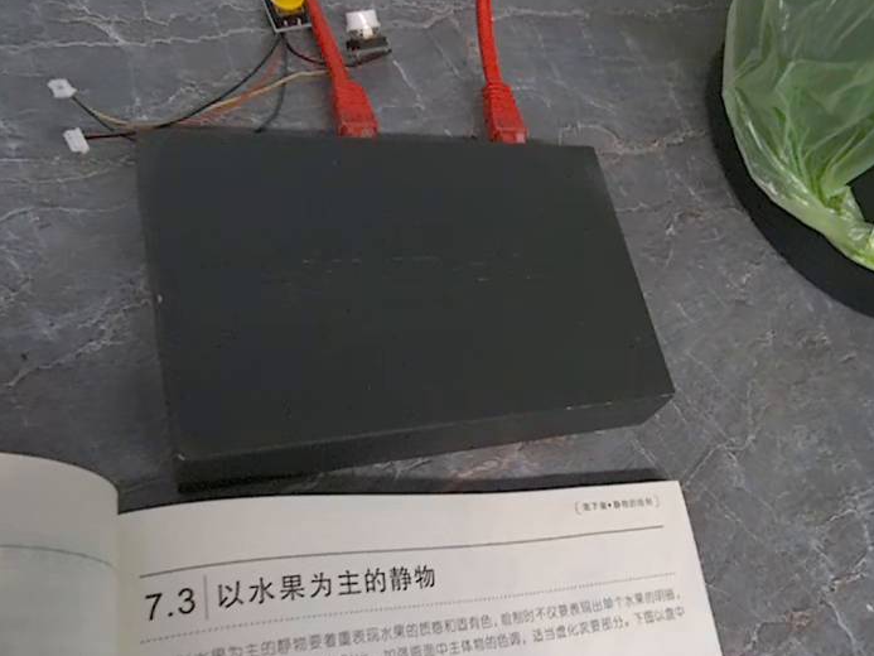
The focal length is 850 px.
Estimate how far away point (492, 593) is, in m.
0.252
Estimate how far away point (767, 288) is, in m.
0.374
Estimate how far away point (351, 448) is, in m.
0.247
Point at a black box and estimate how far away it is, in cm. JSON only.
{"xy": [396, 285], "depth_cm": 26.8}
